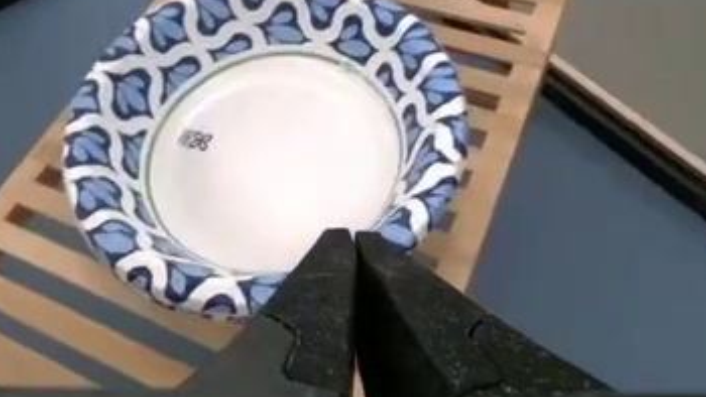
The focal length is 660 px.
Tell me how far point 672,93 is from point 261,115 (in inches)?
62.20

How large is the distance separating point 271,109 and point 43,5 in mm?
498

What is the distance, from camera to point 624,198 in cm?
52.9

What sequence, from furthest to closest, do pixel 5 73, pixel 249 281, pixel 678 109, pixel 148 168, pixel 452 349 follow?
pixel 678 109 → pixel 5 73 → pixel 148 168 → pixel 249 281 → pixel 452 349

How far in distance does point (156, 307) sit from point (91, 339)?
36 mm

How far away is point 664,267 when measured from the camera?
49.7 centimetres

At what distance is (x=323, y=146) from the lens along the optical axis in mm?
347

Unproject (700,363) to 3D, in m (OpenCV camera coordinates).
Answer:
(0.228, 0.108, 0.461)

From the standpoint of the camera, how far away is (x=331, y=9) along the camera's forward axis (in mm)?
355

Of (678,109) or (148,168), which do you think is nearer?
(148,168)

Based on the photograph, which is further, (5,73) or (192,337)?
(5,73)

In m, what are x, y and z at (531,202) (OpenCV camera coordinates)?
(0.139, 0.002, 0.534)

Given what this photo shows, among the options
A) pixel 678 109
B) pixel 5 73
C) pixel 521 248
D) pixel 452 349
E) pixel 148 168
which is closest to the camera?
pixel 452 349

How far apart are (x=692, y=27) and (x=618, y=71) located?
0.265m

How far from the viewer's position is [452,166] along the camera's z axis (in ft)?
0.975

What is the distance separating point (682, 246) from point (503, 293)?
136 mm

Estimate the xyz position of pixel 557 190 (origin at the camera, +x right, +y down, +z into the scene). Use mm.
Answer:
(161, -7, 537)

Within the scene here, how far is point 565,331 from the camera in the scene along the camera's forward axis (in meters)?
0.477

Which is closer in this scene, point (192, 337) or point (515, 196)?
point (192, 337)

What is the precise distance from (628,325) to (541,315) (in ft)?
0.187

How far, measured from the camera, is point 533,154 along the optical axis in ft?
1.829

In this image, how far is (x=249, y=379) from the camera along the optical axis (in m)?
0.061

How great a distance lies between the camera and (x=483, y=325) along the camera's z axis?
0.073m
